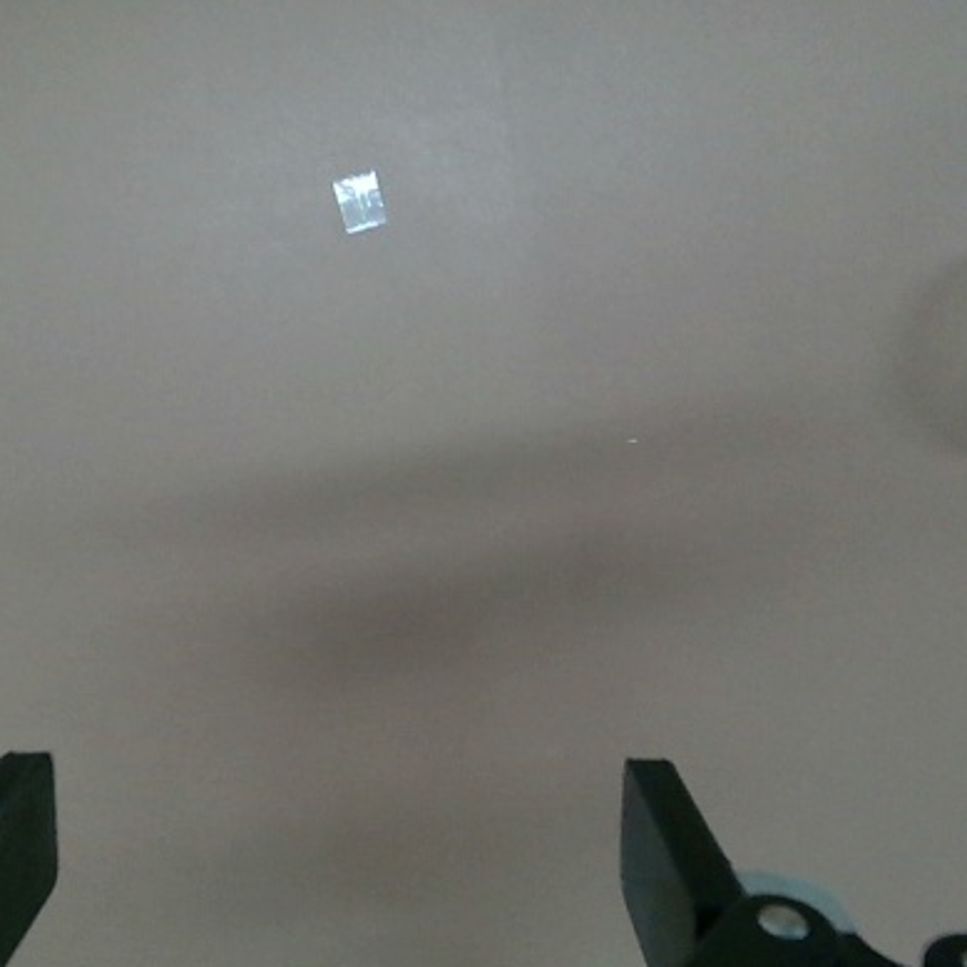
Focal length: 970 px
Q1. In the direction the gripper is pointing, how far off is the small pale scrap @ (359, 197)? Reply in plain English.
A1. Measured along the approach axis, the fingertips are short of the small pale scrap @ (359, 197) by 39.5 cm.

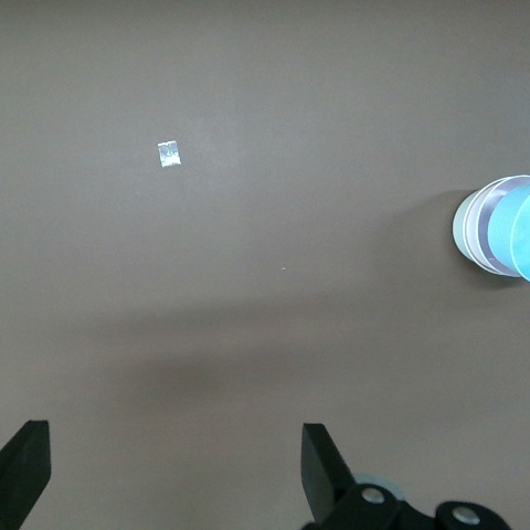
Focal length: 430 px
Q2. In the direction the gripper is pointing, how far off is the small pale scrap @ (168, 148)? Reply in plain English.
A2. Measured along the approach axis, the fingertips are short of the small pale scrap @ (168, 148) by 39.7 cm.

